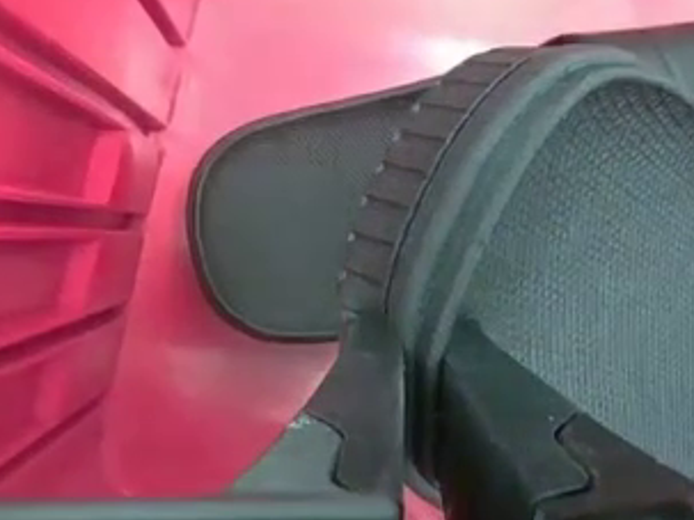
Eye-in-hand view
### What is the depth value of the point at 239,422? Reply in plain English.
The z-distance from the camera to the point at 239,422 is 27.9 cm.

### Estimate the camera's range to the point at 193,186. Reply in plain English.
In camera coordinates, the point at 193,186 has a depth of 24.7 cm.

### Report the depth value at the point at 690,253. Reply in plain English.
Relative to the camera, the point at 690,253 sits at a depth of 14.1 cm.

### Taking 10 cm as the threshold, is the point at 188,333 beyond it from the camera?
Yes.

